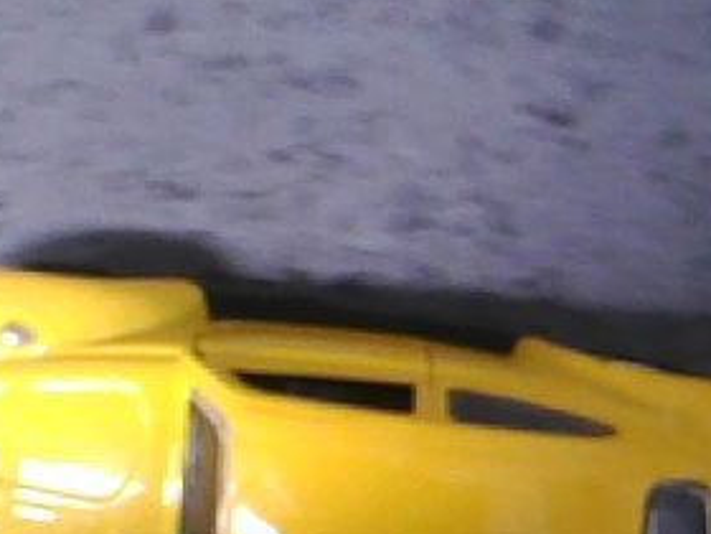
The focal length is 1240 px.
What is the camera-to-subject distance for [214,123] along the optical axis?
0.161 m

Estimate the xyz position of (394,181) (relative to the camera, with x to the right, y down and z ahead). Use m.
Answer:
(0.005, -0.011, 0.162)

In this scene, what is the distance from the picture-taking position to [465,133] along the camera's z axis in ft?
0.531

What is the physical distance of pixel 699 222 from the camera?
0.163 m

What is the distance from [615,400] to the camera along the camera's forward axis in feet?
0.449

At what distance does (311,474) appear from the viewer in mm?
124

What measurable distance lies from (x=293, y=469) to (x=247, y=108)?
0.182 ft

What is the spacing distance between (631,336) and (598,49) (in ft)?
0.121

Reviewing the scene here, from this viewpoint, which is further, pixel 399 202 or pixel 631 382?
pixel 399 202

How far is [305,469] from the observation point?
0.125 metres

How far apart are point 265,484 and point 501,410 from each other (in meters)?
0.028

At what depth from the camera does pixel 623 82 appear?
0.162 meters

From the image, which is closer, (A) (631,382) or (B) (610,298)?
(A) (631,382)

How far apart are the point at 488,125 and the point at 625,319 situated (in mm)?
31

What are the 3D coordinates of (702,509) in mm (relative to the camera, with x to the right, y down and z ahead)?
(37, 26, 133)

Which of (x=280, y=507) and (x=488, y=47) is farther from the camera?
(x=488, y=47)

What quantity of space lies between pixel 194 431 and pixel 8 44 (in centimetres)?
6.2

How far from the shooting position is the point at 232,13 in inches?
6.32

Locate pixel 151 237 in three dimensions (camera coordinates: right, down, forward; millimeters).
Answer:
(-27, -4, 162)

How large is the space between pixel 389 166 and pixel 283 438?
49mm

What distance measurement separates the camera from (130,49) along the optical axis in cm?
16.1
